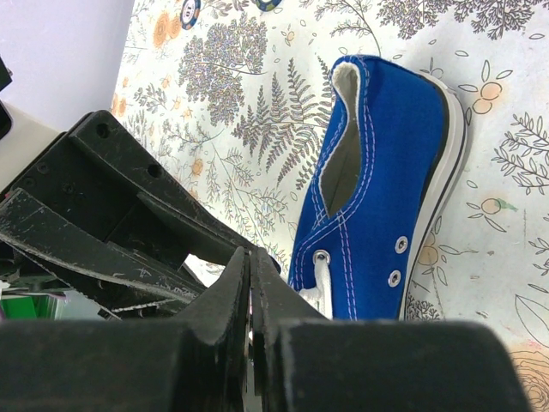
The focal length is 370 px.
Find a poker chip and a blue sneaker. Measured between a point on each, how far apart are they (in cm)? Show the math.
Poker chip: at (187, 21), depth ≈ 42.4 cm
Blue sneaker: at (392, 150), depth ≈ 17.4 cm
Offset in the image plane ≈ 23.5 cm
Depth offset = 42.4 − 17.4 = 25.0 cm
Distance = √(offset in the image plane² + depth offset²) = √(23.5² + 25.0²) = 34.3 cm
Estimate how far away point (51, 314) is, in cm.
81.2
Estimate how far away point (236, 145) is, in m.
0.345
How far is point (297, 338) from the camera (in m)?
0.033
